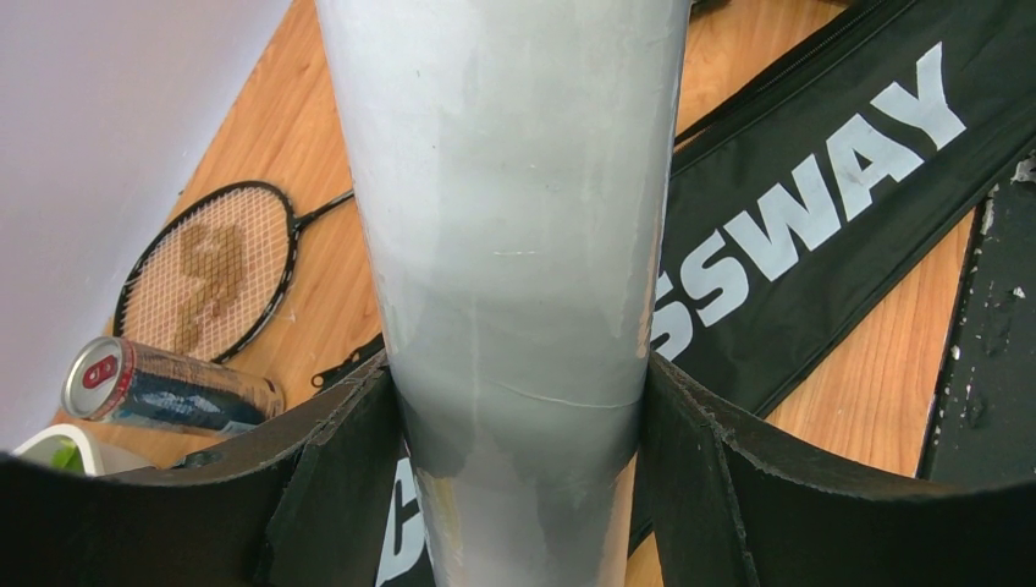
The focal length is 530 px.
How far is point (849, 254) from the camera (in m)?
0.295
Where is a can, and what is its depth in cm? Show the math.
Position in the image: (134, 385)
Endpoints: (169, 429), (179, 356)
Size in the image = √((179 - 169)² + (429 - 356)²) = 74 px
Real size ≈ 4.8 cm
Depth = focal length · real size / size in the image = 530 · 4.8 / 74 = 34.4 cm
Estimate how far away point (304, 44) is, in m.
0.602
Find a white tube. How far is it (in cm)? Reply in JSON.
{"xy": [505, 94], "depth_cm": 7.6}
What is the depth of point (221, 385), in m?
0.378
